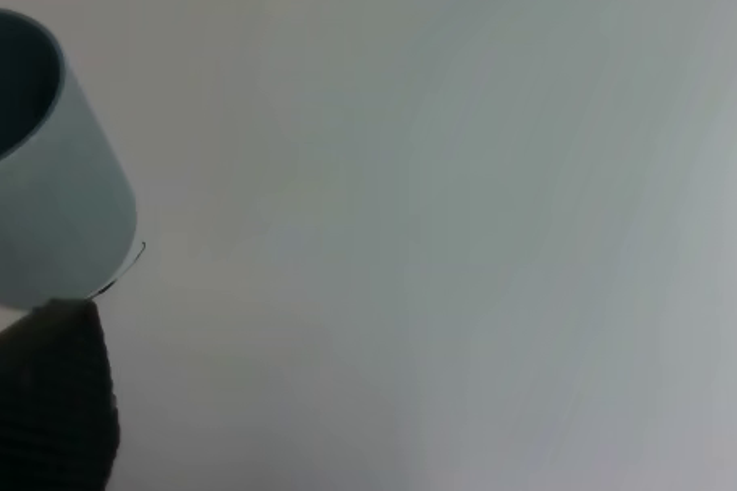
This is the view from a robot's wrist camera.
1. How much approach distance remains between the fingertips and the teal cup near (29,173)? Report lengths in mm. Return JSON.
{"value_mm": 126}
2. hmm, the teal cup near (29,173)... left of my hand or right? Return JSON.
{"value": "left"}
